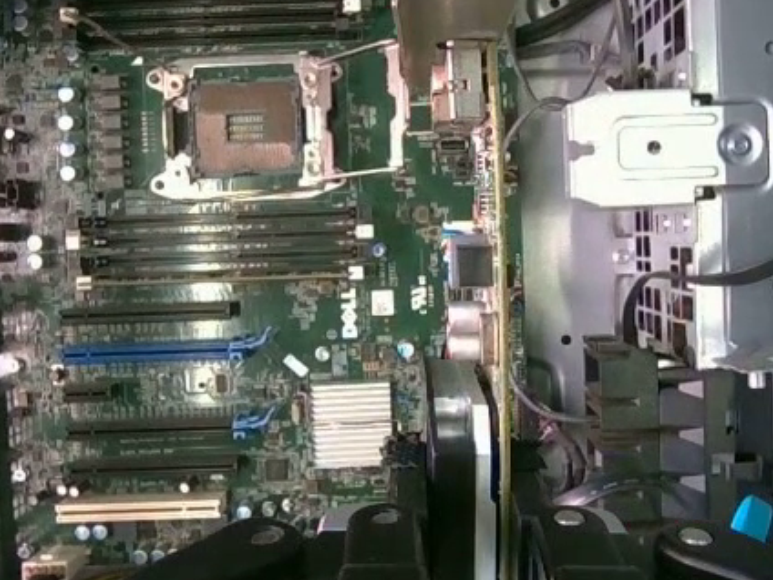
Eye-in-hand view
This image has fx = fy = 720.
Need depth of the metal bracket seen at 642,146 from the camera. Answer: 30.2 cm.
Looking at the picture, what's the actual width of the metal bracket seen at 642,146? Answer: 4.8 cm.
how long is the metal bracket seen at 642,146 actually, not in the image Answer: 8.7 cm.
